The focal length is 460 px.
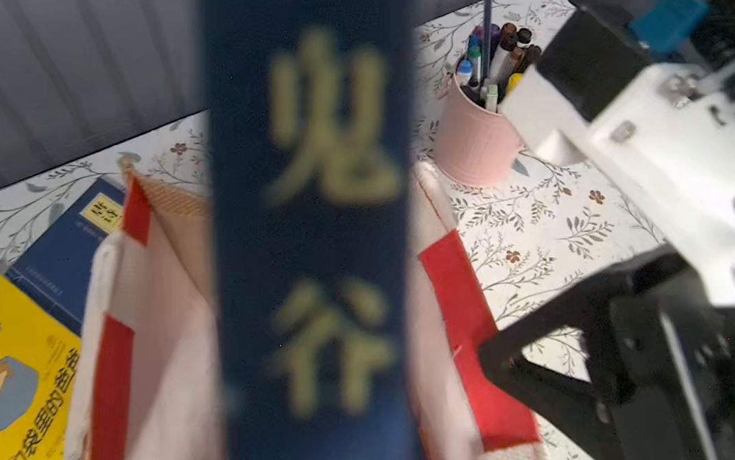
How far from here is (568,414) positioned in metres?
0.179

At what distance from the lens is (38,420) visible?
37.9 cm

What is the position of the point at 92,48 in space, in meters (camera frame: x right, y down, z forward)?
(-0.287, -0.177, 0.437)

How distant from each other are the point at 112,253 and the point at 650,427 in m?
0.218

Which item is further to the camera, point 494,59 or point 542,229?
point 542,229

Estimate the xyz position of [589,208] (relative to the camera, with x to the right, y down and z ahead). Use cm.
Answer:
(23.8, -2.5, 54.3)

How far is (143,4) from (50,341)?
318 mm

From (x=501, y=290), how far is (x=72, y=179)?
0.482m

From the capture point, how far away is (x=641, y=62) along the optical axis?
0.148m

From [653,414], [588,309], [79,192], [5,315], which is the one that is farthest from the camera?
[79,192]

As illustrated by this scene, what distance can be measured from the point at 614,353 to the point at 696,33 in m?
0.094

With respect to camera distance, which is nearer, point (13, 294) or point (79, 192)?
point (13, 294)

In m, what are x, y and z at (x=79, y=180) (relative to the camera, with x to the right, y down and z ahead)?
(-0.334, -0.053, 0.497)

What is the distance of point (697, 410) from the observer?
0.430 ft

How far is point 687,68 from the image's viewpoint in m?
0.150

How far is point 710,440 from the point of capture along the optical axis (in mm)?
131

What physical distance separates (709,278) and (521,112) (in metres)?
0.069

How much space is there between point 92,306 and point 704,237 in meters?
0.230

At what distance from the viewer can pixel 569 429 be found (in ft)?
0.592

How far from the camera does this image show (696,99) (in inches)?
5.89

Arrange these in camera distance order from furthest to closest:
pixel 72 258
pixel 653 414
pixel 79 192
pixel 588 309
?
1. pixel 79 192
2. pixel 72 258
3. pixel 588 309
4. pixel 653 414

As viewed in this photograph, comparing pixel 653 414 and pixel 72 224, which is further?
pixel 72 224

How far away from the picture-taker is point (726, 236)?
148 millimetres
